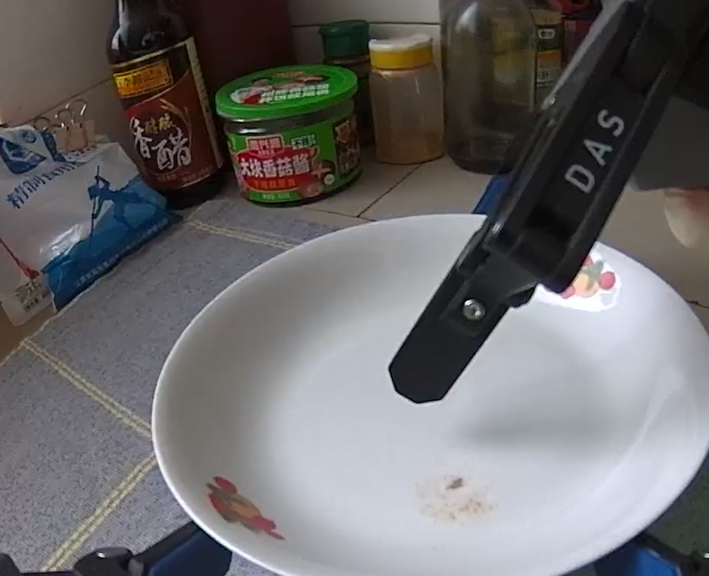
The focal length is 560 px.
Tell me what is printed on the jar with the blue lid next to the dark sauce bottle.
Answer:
The wide jar next to the dark bottle has a green lid, not a blue one, and its label carries Chinese characters.
What's the depth of the spot at (171,9) in this frame? No need to be exact.
Answer:
37 cm
how far away is the plate at (420,420) from the camera in this shot
No need to be exact.
Answer:
17 cm
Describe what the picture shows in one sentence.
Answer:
A black gripper finger marked "DAS" reaches over a white plate with fruit decorations and a small patch of brownish powder on it, with a sauce bottle, jars and a salt-like bag behind it on a tiled counter.
Estimate the distance that separates the spot at (272,47) and the plate at (420,420). No need to be exact.
Answer:
40 cm
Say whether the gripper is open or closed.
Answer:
It appears closed.
